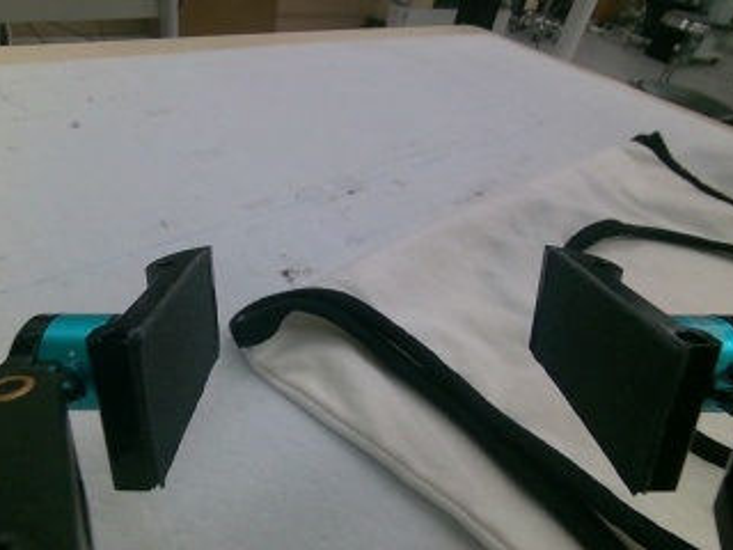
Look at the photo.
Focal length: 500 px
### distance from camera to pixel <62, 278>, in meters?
About 0.168 meters.

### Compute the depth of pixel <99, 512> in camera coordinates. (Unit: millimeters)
Depth: 114 millimeters.

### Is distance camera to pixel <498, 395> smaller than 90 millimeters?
No.

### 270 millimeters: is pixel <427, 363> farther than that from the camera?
No.

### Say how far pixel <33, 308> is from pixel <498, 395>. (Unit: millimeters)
approx 157 millimeters

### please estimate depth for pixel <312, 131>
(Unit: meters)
0.303 meters, roughly.

